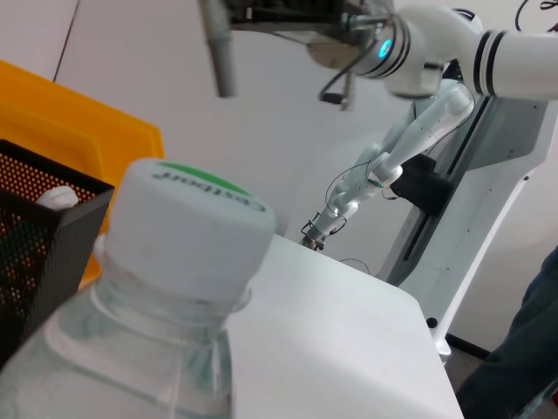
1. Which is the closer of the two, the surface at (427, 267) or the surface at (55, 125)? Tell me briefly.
The surface at (55, 125), it seems.
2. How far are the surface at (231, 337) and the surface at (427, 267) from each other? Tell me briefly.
Straight line: 1585 mm.
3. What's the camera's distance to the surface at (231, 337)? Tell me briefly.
423 mm, roughly.
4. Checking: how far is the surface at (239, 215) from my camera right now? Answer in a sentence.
It's roughly 97 mm from the lens.
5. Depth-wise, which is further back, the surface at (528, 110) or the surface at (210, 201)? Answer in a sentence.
The farther one is the surface at (528, 110).
